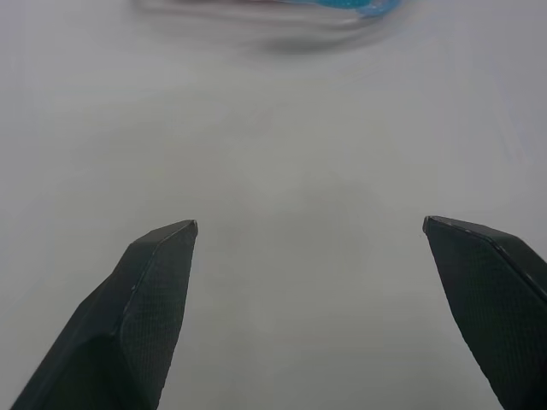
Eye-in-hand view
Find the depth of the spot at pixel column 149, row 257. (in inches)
Depth: 2.7 inches.
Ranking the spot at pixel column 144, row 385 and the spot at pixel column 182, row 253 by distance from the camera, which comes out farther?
The spot at pixel column 182, row 253 is further away.
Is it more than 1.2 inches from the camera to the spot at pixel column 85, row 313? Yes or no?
yes
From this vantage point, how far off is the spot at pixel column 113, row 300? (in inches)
Around 2.4 inches.
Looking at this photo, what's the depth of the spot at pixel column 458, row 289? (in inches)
That's 3.2 inches.
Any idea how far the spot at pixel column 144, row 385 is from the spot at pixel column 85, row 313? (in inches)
I get 0.7 inches.
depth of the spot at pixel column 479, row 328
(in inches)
I'd estimate 2.9 inches.
